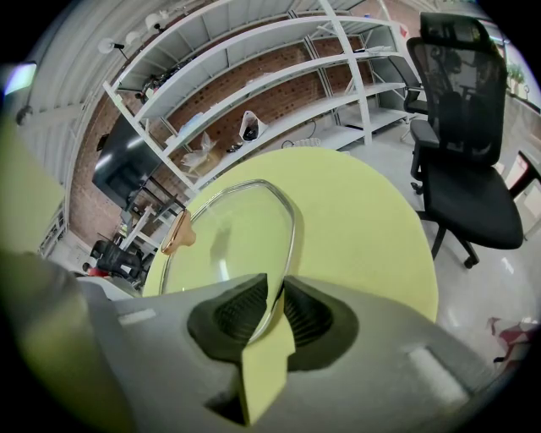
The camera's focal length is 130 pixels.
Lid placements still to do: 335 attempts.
is the lid at (229, 245) further away than 80mm from cam
Answer yes or no. -> yes
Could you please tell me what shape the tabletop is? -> The tabletop is round.
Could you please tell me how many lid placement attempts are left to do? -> 335 attempts
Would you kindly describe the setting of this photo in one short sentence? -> It is an indoor room with white shelves against a brick wall.
What depth would a depth sensor at the camera report for the spot at pixel (277, 219)? -> about 173mm
The spot at pixel (321, 189) vs the spot at pixel (309, 292), which is nearer the lens? -> the spot at pixel (309, 292)
Order the spot at pixel (194, 203) and the spot at pixel (352, 210) by distance to the camera: which is closest? -> the spot at pixel (352, 210)
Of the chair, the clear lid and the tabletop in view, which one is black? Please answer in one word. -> Chair
